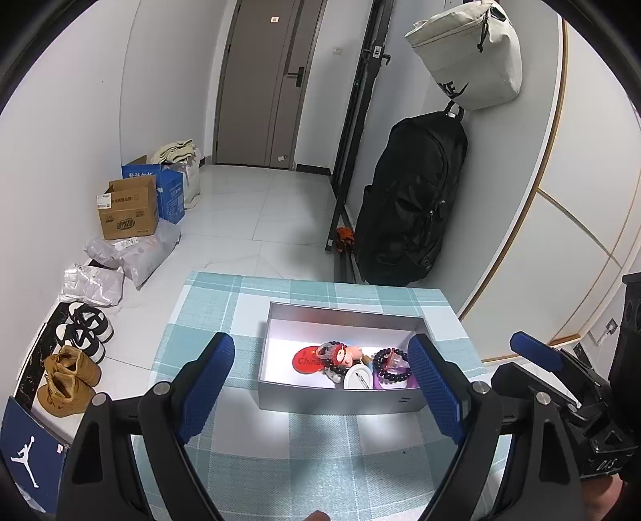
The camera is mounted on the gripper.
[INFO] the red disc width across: 3 cm
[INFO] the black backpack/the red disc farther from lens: The black backpack
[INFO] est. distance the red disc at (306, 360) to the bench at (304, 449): 10 cm
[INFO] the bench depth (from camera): 19 cm
